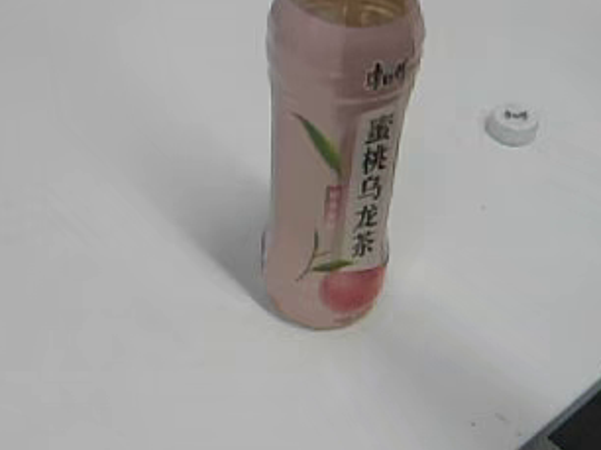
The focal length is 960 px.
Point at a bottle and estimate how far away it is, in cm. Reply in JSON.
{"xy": [344, 126], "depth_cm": 37.4}
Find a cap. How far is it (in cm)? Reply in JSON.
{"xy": [513, 120], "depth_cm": 56.5}
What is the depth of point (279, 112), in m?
0.388
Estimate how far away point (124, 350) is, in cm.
45.3
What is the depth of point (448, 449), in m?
0.425
